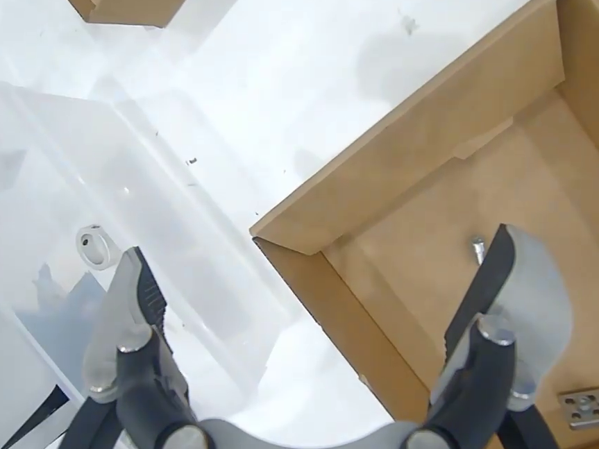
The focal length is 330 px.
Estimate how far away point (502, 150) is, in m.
0.225
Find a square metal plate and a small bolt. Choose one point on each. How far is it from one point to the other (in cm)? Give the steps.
Square metal plate: at (591, 409), depth ≈ 24.0 cm
Small bolt: at (476, 246), depth ≈ 24.3 cm
Offset across the image ≈ 15.2 cm
Depth offset = 24.3 − 24.0 = 0.3 cm
Total distance = √(offset across the image² + depth offset²) = √(15.2² + 0.3²) = 15.2 cm
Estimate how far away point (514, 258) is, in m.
0.090
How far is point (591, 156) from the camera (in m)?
0.212
